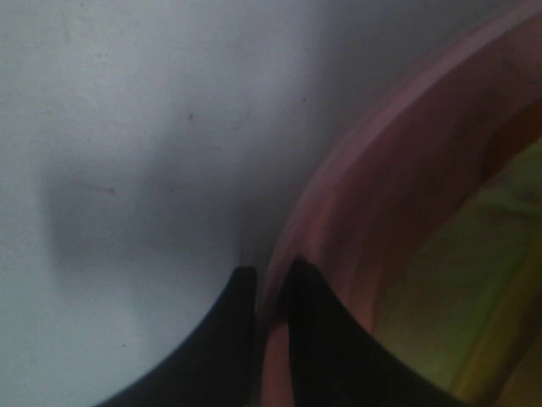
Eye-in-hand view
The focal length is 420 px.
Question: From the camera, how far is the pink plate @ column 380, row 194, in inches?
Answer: Maybe 4.2 in.

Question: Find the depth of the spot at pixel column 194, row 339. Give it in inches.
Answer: 3.1 in or so.

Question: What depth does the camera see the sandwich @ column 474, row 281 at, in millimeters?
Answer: It's 99 mm away.

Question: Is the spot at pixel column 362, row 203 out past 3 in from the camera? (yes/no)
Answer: yes

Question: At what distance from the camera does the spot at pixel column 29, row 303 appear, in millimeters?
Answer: Estimated at 126 mm.

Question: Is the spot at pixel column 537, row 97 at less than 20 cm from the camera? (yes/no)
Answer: yes

